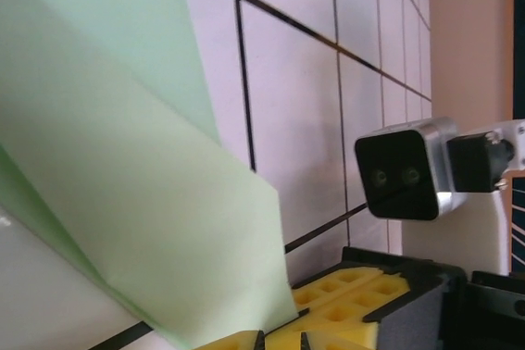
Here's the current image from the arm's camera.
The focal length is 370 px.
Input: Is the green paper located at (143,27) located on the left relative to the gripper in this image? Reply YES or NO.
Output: YES
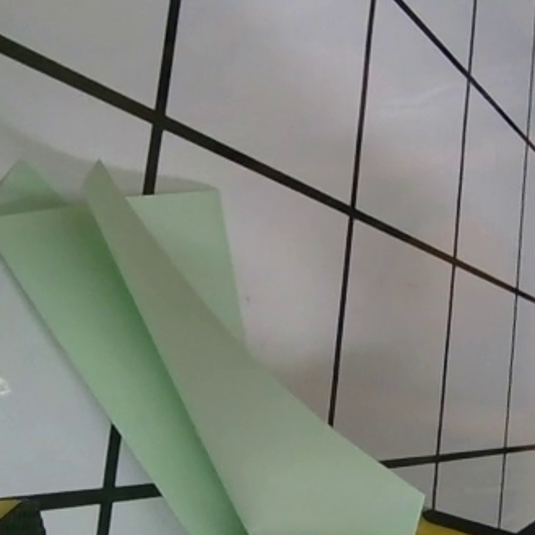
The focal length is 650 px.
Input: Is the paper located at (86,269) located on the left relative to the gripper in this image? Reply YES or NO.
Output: YES
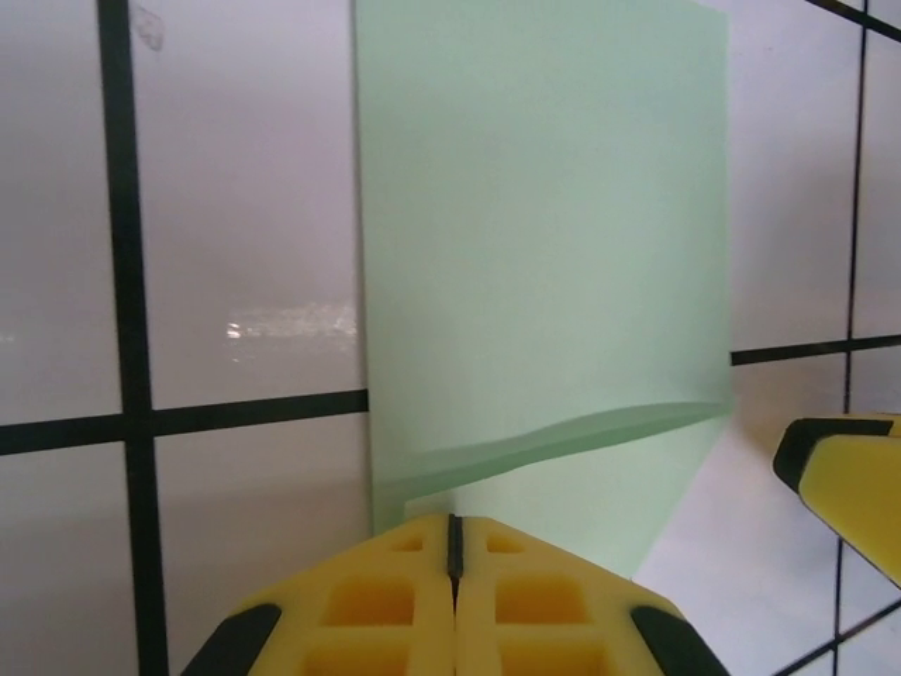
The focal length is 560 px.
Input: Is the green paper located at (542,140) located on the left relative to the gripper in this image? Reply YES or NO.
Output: NO
